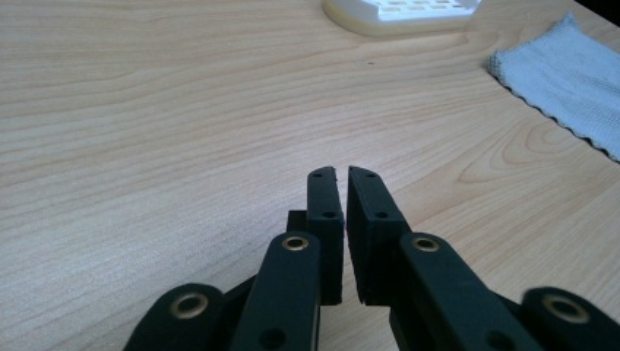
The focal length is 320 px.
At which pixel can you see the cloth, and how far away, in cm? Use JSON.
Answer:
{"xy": [563, 72], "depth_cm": 30.3}

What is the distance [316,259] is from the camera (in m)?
0.064

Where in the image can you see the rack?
[402,12]

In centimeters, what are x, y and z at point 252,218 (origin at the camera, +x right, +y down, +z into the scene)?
(-2.5, 1.8, 13.7)

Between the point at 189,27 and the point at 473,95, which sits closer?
the point at 189,27

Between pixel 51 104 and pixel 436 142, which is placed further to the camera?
pixel 436 142

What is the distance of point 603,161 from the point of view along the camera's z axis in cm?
23.2

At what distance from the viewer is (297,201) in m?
0.148

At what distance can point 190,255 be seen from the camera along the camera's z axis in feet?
0.401

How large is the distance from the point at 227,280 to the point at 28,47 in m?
0.163

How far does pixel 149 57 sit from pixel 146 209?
10.0 centimetres

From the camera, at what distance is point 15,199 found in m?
0.118

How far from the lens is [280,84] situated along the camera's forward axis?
0.194 meters

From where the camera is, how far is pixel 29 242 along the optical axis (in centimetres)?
11.1

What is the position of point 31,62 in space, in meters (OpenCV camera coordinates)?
(-0.140, -0.057, 0.159)

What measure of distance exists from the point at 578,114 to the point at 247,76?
0.884 ft

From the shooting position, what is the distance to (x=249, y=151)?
0.520 ft

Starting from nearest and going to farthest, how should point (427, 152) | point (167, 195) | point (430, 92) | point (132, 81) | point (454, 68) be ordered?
point (167, 195), point (132, 81), point (427, 152), point (430, 92), point (454, 68)

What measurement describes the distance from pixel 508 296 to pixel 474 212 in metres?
0.044
